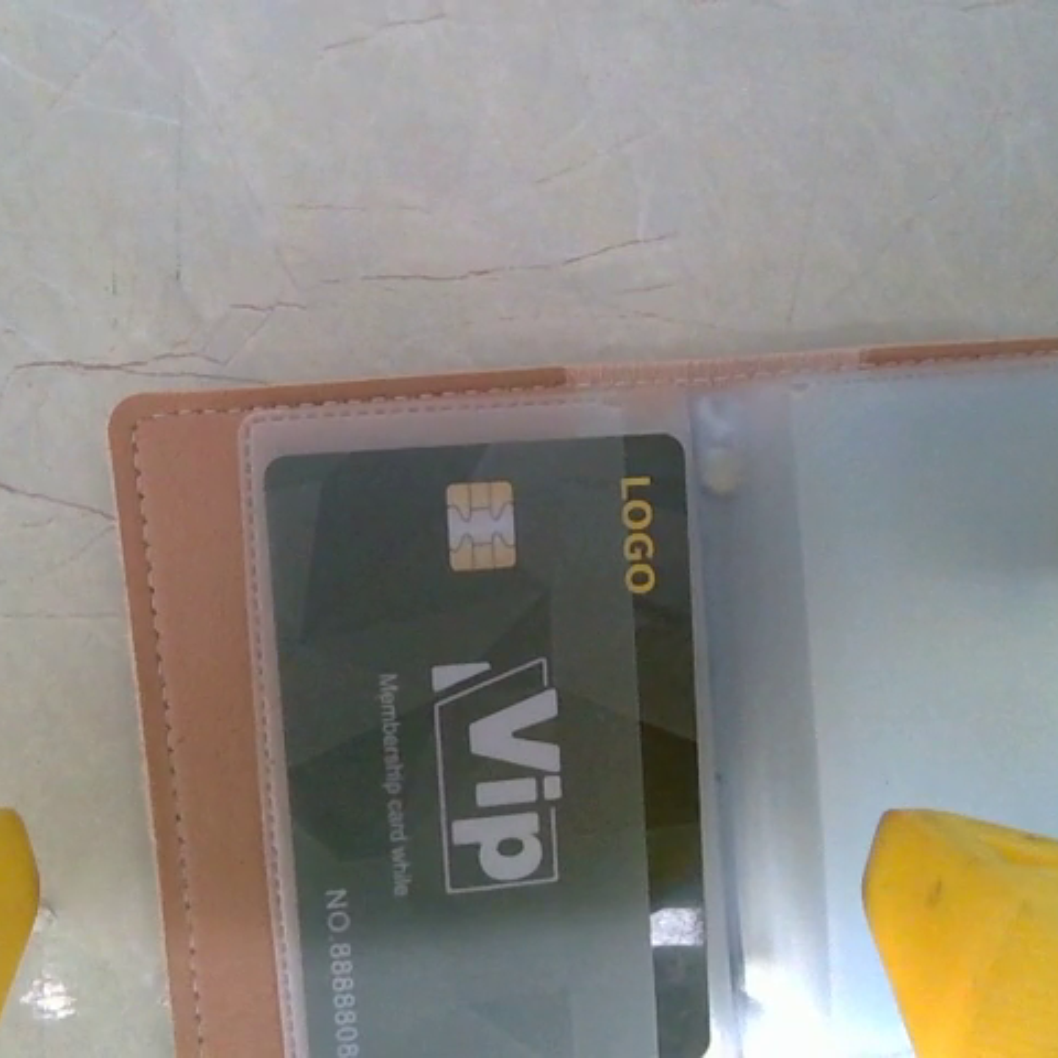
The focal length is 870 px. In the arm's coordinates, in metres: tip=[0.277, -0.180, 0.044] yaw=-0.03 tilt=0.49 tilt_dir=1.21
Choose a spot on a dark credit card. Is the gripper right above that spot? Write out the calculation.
Dark credit card: pixel (483, 600)
Spot straight below the gripper: (425, 808)
Error right in the picture ~ 0.007 m
Error up in the picture ~ 0.027 m
Picture right, in the arm's axes = (cos(yaw), sin(yaw)) = (cos(-0.03), sin(-0.03)) = (1.000, -0.030)
Picture up, in the arm's axes = (-sin(yaw), cos(yaw)) = (0.030, 1.000)
Move = error right * picture right + error up * picture up = 0.007 * (1.000, -0.030) + 0.027 * (0.030, 1.000) = (0.008, 0.027) m
New position = tip + move = (0.277, -0.180) + (0.008, 0.027) = (0.285, -0.153) m
Length of the move = sqrt(0.008**2 + 0.027**2) = 0.028 m
Lined up (within 0.02 m)? 0.028 >= 0.02, so no
